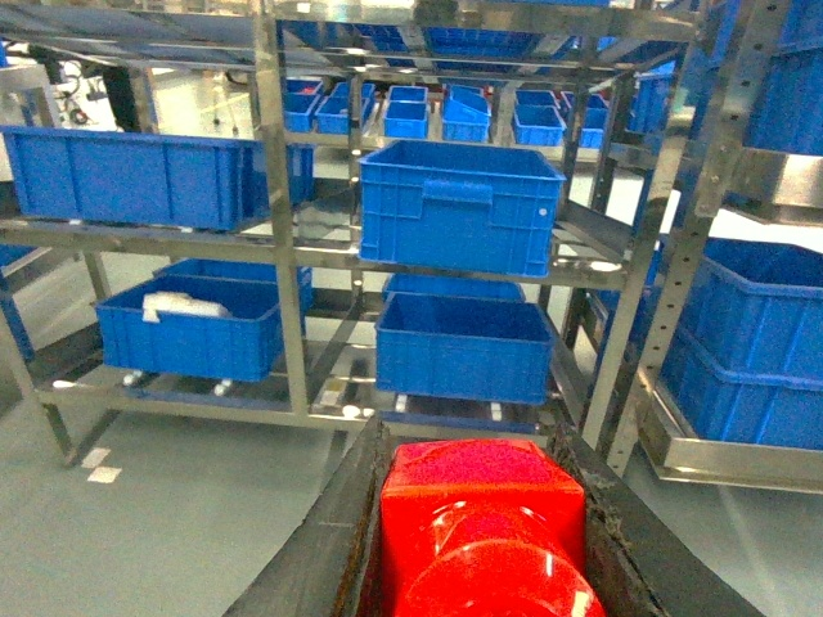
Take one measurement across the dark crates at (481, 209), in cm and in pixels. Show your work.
True span ~ 30.4 cm
Endpoints: (361, 198), (554, 216)
Apparent span = sqrt((554 - 361)**2 + (216 - 198)**2) = 194 px
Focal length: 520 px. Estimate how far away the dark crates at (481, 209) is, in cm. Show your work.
Distance from the camera = focal length * true span / apparent span = 520 * 30.4 / 194 = 81.5 cm
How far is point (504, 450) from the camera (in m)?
0.086
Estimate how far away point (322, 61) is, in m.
1.176
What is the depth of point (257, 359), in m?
1.247
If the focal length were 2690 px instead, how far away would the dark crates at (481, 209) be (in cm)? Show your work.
Distance from the camera = focal length * true span / apparent span = 2690 * 30.4 / 194 = 421.5 cm
